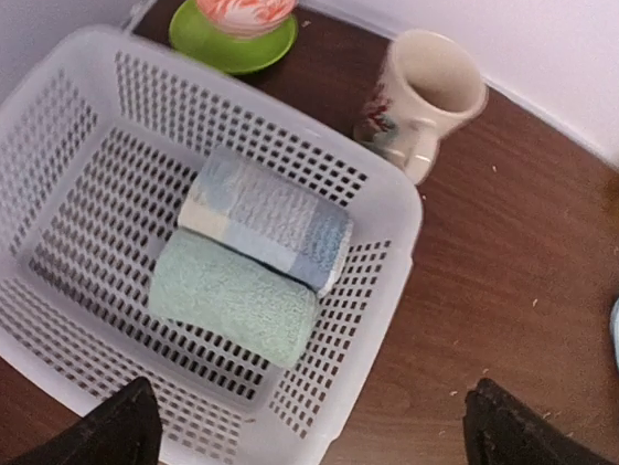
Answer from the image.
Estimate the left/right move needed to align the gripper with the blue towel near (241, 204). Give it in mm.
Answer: left 57 mm
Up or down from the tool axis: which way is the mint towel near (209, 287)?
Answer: down
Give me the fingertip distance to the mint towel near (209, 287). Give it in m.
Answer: about 0.19 m
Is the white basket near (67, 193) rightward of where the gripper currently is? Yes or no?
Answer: no
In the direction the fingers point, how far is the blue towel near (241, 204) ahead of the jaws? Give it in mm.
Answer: about 207 mm
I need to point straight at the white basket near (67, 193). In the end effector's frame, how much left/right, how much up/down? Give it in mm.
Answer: left 248 mm and down 29 mm
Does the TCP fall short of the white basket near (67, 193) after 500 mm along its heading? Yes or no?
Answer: no
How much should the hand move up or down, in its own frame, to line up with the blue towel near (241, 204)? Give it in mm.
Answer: down 28 mm
